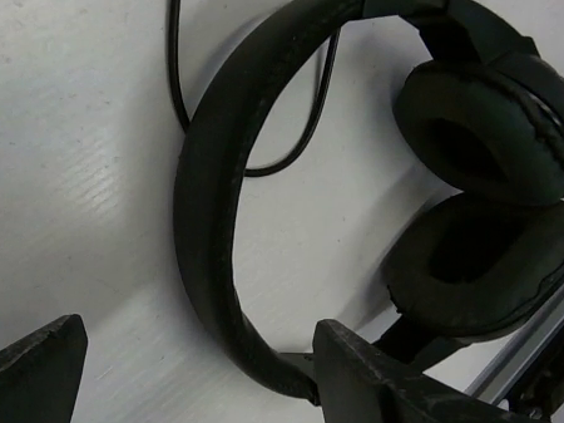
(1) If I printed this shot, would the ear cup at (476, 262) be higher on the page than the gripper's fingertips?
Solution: Yes.
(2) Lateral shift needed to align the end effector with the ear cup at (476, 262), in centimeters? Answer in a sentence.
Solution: Seen from the wrist camera, the ear cup at (476, 262) is offset from the fingertips by 12.8 centimeters to the right.
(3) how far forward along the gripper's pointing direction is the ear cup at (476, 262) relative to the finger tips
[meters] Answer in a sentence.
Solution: Only counting the approach direction, the ear cup at (476, 262) is forward of the fingertip plane by 0.068 meters.
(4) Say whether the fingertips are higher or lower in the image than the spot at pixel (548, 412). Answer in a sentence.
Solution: The fingertips are higher in the image.
